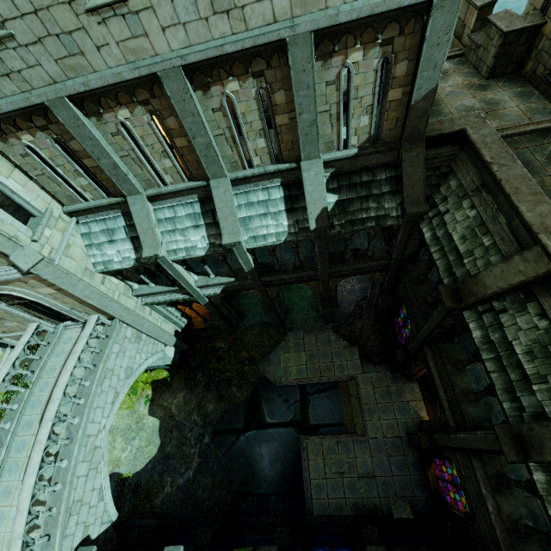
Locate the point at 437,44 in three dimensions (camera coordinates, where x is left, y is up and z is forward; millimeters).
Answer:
(-3847, 5480, 6531)

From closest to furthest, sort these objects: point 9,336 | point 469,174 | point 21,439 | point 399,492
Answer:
point 469,174 → point 21,439 → point 399,492 → point 9,336

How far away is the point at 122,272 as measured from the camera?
13.5 meters

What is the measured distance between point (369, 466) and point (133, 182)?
16421mm

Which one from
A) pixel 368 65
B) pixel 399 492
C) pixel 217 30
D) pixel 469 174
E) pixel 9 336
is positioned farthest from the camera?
pixel 9 336

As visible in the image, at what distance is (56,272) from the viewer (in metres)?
9.69

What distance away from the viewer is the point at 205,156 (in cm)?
877

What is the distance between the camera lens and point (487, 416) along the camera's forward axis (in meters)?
8.66

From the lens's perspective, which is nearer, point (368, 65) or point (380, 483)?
point (368, 65)

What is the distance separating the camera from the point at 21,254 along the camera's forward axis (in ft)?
28.8

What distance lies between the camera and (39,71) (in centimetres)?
664

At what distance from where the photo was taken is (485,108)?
970cm

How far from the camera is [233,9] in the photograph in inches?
231

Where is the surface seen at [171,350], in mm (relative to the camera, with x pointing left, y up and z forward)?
(6243, -4533, 16578)

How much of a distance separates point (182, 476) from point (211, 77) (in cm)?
1797

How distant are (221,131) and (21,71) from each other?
15.8 ft

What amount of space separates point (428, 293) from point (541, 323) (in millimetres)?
4512

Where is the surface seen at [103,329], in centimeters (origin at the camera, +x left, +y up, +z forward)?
(827, -259, 1327)

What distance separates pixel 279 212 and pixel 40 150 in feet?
25.6

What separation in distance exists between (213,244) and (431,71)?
28.0ft

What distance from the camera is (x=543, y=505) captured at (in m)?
5.94

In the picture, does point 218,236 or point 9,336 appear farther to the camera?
point 9,336
